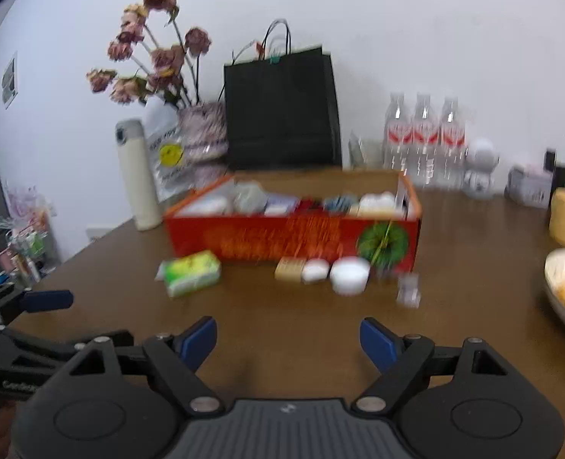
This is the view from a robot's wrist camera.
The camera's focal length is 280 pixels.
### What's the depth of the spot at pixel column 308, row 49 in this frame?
50.1 centimetres

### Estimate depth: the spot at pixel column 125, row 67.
75.7 centimetres

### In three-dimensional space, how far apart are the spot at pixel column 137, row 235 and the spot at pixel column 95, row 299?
22.3 centimetres

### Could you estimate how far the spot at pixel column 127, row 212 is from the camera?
104.1 centimetres

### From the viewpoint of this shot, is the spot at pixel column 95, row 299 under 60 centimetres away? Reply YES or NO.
YES

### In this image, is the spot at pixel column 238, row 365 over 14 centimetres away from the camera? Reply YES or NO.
YES

